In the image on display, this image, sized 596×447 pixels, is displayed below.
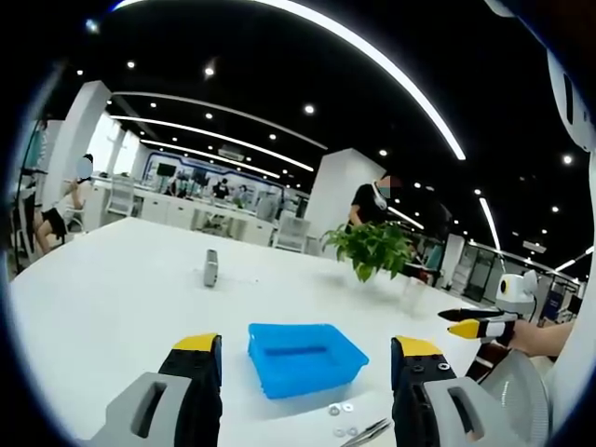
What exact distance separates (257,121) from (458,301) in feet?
14.558

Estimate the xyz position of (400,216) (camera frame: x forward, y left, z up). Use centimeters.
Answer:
(461.5, -233.0, 68.2)

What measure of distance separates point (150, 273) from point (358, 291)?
0.790 m

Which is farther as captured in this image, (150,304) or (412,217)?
(412,217)

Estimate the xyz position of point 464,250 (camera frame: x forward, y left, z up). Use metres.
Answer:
(4.297, -4.360, -0.192)

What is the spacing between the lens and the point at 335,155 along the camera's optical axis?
3.636 metres

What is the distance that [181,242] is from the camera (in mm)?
698

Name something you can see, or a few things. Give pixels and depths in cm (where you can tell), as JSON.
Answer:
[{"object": "tweezers", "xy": [369, 430]}, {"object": "table", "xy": [113, 297]}, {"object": "blue container", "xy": [299, 379], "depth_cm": 20.2}]

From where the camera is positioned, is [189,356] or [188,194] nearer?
[189,356]

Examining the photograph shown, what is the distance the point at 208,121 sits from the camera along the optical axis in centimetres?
345.9

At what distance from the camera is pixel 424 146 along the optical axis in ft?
8.032

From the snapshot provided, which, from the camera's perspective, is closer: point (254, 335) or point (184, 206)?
point (254, 335)

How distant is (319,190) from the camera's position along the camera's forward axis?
381.3 centimetres

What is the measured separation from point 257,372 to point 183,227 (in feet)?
8.388

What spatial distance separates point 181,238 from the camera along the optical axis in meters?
0.752

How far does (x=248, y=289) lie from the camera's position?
530 millimetres

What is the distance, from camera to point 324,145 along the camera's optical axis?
3681 millimetres

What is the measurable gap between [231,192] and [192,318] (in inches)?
208.92
